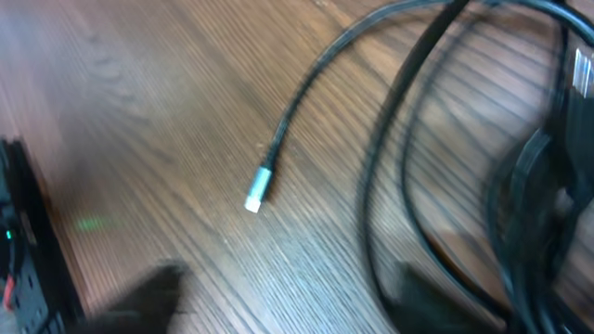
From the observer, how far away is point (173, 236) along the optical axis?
243 millimetres

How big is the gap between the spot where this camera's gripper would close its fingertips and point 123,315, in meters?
0.048

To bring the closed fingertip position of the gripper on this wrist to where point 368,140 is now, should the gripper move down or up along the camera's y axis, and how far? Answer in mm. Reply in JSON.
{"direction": "up", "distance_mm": 48}

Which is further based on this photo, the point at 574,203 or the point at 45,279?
the point at 45,279

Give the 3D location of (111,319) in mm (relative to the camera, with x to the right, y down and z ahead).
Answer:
(-37, 32, 61)

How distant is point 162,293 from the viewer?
75mm

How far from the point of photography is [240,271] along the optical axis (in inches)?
8.13

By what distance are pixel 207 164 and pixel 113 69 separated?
0.534ft

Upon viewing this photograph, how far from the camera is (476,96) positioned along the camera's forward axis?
14.0 cm

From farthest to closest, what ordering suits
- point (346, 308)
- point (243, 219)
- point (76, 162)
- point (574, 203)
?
point (76, 162)
point (243, 219)
point (346, 308)
point (574, 203)

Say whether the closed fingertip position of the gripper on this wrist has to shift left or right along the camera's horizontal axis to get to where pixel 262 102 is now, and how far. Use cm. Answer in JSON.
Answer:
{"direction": "left", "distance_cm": 2.1}

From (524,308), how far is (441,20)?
13.2 centimetres

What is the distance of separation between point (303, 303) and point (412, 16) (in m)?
0.173

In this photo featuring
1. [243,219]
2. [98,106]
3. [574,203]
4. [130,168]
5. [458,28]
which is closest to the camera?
[574,203]

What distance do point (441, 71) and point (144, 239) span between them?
0.259 m

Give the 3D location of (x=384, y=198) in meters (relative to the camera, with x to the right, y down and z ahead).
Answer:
(0.048, 0.017, 0.160)

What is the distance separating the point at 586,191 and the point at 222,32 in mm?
226

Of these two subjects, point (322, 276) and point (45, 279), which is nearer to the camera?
point (322, 276)

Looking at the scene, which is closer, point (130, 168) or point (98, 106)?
point (130, 168)

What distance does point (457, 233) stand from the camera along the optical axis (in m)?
0.142

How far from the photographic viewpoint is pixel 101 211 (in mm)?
298

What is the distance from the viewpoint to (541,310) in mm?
113

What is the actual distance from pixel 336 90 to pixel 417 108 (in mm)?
47

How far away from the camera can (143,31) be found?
0.891 feet

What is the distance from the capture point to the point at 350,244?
6.63 inches

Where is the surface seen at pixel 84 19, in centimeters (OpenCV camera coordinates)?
(-22.9, -15.9, 32.6)

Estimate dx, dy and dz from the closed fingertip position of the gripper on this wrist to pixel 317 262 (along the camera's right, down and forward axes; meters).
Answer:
(0.014, 0.022, 0.083)
